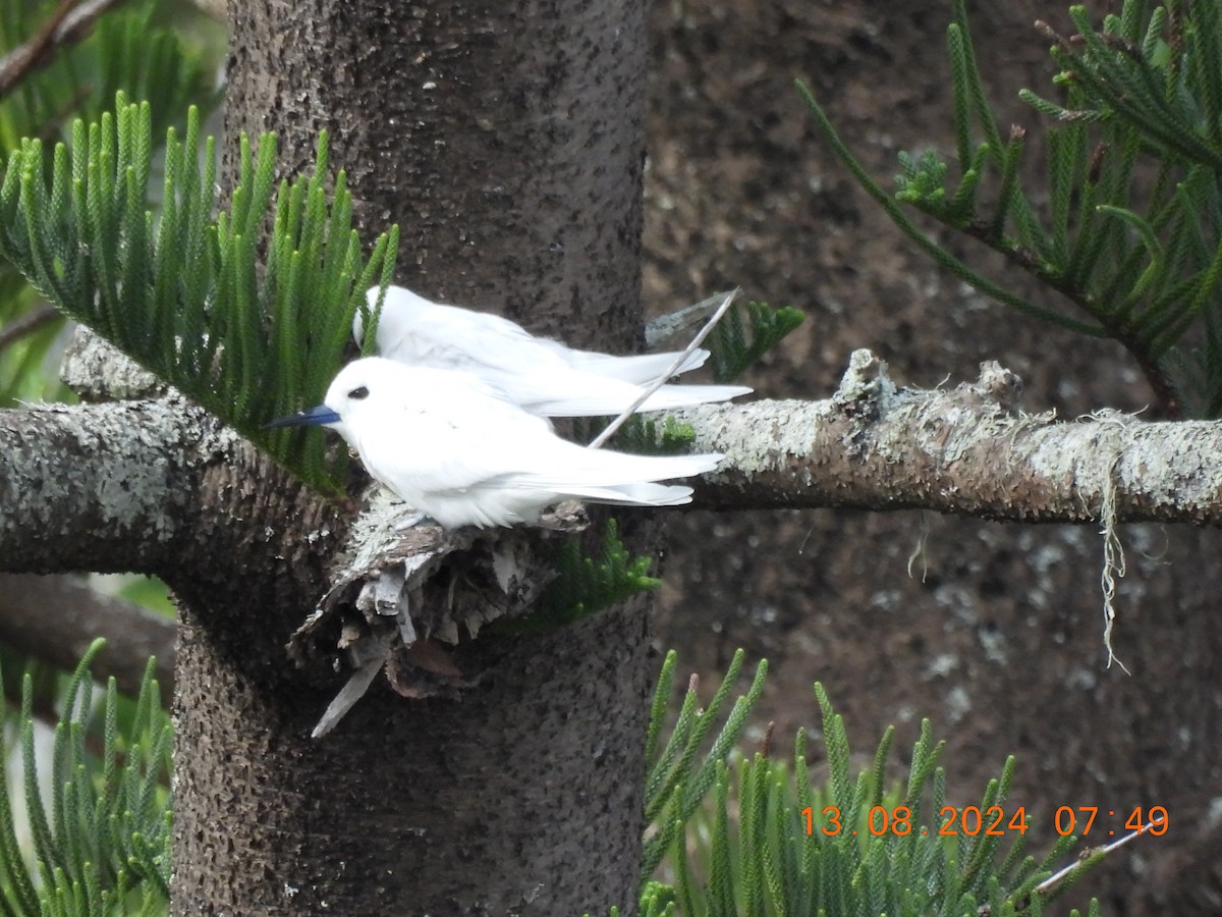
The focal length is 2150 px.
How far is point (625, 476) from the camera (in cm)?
136.7
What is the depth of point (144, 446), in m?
1.458
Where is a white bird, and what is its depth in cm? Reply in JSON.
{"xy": [481, 448], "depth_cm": 141.8}
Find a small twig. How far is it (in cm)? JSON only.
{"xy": [667, 372], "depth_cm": 145.4}
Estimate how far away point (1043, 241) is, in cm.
175.5
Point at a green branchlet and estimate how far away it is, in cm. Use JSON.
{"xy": [587, 583], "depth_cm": 141.7}
